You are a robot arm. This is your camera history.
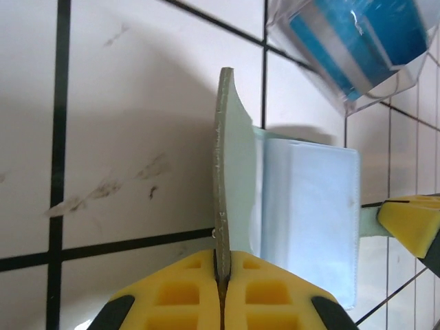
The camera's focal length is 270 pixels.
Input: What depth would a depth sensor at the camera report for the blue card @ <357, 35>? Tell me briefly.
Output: The blue card @ <357, 35> sits 15.6 cm from the camera.
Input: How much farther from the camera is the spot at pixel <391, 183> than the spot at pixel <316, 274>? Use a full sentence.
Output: Relative to the spot at pixel <316, 274>, the spot at pixel <391, 183> is further back by 13.7 cm.
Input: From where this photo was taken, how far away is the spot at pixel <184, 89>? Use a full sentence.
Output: The camera is separated from the spot at pixel <184, 89> by 11.8 cm.
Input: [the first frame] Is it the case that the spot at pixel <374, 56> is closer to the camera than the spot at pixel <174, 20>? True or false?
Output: False
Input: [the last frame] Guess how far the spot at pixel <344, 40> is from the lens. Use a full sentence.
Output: The estimated depth of the spot at pixel <344, 40> from the camera is 16.0 cm.
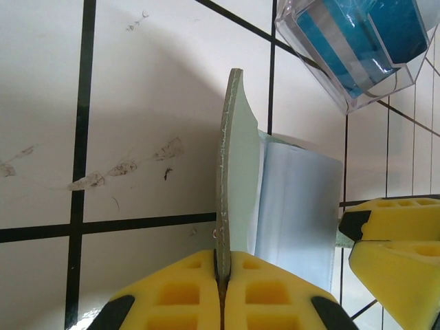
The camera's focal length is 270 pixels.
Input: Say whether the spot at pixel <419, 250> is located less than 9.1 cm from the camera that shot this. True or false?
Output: False
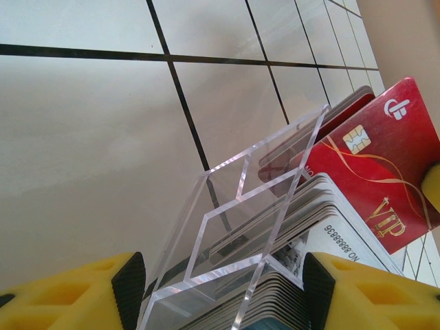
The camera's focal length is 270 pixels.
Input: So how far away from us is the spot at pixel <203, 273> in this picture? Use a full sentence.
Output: The estimated depth of the spot at pixel <203, 273> from the camera is 8.9 cm.
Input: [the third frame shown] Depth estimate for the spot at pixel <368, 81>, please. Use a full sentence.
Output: The depth at the spot at pixel <368, 81> is 42.5 cm.
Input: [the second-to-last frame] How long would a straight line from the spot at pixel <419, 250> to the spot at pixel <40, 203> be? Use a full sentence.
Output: The direct distance between the spot at pixel <419, 250> and the spot at pixel <40, 203> works out to 15.0 cm.
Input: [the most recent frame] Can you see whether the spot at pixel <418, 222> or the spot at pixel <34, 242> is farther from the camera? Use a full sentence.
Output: In terms of distance to the camera, between the spot at pixel <418, 222> and the spot at pixel <34, 242> the larger belongs to the spot at pixel <418, 222>.
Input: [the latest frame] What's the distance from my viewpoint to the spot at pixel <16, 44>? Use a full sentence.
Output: Measured from the camera, the spot at pixel <16, 44> is 9.5 cm away.
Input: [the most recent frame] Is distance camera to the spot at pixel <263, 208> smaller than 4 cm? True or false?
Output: False
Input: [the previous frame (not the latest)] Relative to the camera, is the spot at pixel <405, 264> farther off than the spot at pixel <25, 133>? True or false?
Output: True
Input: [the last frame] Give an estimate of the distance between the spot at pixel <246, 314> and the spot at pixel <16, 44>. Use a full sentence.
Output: The straight-line distance between the spot at pixel <246, 314> and the spot at pixel <16, 44> is 11.8 cm.
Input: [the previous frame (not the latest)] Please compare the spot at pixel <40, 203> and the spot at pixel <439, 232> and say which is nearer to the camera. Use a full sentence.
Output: Between the spot at pixel <40, 203> and the spot at pixel <439, 232>, the one that comes first in depth is the spot at pixel <40, 203>.
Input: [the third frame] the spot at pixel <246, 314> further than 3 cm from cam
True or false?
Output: True
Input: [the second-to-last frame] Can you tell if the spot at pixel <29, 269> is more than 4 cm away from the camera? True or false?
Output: True
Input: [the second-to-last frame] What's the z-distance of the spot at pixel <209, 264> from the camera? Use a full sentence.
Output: From where the picture was taken, the spot at pixel <209, 264> is about 8.0 cm away.
